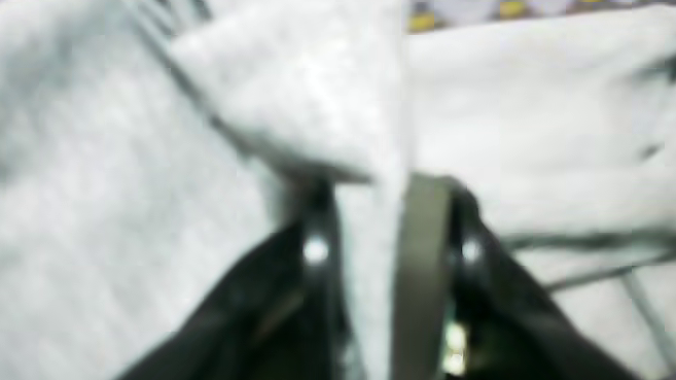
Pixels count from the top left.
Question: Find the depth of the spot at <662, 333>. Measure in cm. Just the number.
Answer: 21.1

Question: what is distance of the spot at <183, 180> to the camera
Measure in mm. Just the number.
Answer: 160

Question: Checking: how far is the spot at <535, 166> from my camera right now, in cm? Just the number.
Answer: 19.4

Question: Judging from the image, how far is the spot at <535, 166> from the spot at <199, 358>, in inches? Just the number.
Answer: 6.0

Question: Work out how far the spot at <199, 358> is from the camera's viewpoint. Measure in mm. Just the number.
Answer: 73

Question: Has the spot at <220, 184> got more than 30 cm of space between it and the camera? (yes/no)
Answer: No.

